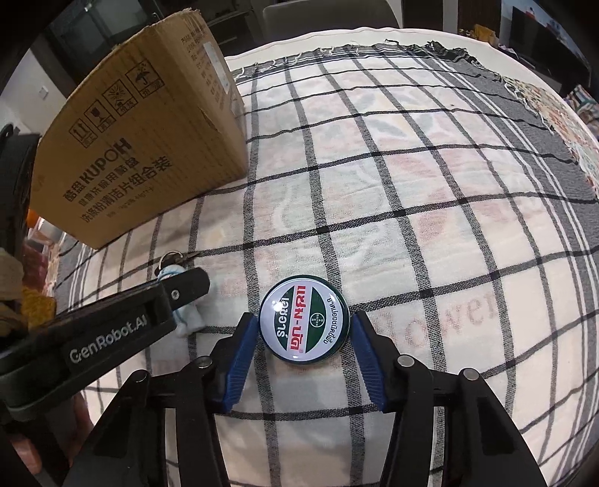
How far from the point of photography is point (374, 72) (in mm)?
225

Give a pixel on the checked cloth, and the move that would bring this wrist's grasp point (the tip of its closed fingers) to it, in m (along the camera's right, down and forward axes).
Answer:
(412, 195), offset (0.077, -0.081, 0.019)

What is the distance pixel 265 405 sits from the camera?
0.389 ft

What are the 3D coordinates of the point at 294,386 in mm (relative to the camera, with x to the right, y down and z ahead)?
(-5, 75, 120)

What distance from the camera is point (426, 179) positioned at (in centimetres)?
15.0

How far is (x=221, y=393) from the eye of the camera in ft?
0.209

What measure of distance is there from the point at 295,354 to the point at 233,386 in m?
0.046

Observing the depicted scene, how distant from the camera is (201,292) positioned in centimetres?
13.5

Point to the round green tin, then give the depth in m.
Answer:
[304,324], 0.115 m

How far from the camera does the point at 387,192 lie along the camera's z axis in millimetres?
153

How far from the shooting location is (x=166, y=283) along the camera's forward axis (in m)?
0.108

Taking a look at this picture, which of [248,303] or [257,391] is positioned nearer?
[257,391]

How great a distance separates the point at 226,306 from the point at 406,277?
11.8 centimetres

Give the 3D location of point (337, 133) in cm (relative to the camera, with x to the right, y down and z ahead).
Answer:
(3.1, -11.2, 18.6)

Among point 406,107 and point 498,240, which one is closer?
point 498,240

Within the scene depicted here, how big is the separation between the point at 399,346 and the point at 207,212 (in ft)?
0.577

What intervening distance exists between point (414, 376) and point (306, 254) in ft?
0.332

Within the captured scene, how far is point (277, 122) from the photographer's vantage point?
21.1 cm

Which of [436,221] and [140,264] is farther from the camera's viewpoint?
[140,264]
